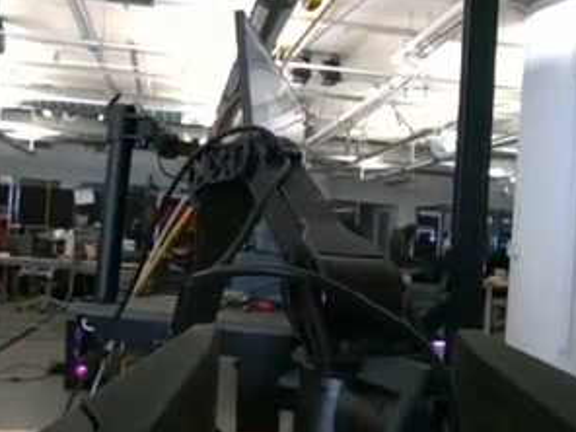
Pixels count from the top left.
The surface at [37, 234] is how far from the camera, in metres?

4.84

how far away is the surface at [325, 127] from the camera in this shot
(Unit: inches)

206

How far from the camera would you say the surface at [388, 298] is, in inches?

15

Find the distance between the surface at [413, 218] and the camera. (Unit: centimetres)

500

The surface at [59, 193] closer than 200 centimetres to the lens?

No.

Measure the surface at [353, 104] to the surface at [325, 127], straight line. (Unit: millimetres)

288

